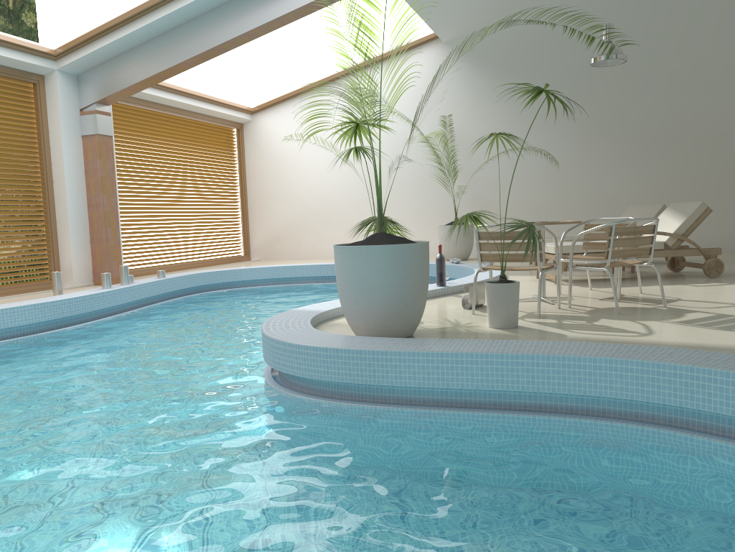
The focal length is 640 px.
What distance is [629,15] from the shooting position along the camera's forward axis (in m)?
11.2

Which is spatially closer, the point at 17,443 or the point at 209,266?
the point at 17,443

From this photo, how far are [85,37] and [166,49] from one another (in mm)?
1049

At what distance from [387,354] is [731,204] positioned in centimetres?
970

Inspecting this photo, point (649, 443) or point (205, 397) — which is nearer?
point (649, 443)

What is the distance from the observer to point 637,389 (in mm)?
3117

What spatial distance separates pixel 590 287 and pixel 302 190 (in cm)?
823

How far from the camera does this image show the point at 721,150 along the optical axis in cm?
1088

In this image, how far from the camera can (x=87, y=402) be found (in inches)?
157

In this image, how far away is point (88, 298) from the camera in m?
7.40

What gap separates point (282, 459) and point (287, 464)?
0.23 ft

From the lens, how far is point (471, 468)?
8.85 feet

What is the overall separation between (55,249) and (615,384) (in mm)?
8272

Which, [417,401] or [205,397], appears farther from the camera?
[205,397]

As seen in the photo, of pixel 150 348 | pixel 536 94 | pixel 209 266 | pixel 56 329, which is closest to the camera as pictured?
pixel 536 94

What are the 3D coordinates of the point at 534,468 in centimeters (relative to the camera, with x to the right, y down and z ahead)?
(70, 81, 267)

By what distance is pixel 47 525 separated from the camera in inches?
92.2

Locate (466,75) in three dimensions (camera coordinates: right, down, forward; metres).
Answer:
(1.89, -3.84, 12.22)

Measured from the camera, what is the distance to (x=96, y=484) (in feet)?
8.86

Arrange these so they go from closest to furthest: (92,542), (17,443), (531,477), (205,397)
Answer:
(92,542) → (531,477) → (17,443) → (205,397)

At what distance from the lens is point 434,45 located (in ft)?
40.6

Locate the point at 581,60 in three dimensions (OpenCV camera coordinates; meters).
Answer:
(3.86, -3.88, 11.50)

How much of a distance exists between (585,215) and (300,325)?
862 cm
